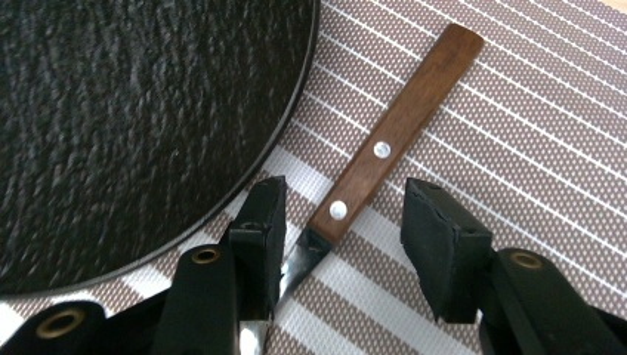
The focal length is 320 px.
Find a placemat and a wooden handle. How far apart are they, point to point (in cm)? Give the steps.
Placemat: pixel (518, 111), depth ≈ 13.0 cm
Wooden handle: pixel (392, 139), depth ≈ 12.3 cm
Gap across the image ≈ 5.5 cm
Depth gap = 13.0 − 12.3 = 0.7 cm
Total distance = √(gap across the image² + depth gap²) = √(5.5² + 0.7²) = 5.5 cm
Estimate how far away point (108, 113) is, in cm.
13.1
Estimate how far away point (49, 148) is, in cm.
13.0
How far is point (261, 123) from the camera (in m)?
0.112
